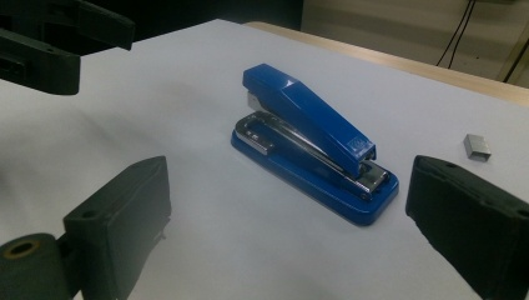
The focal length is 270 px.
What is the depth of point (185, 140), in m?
0.243
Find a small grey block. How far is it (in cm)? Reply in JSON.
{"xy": [477, 146], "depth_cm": 21.3}
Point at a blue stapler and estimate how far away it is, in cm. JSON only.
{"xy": [296, 136], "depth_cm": 19.9}
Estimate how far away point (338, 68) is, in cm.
35.0
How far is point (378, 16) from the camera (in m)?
1.307
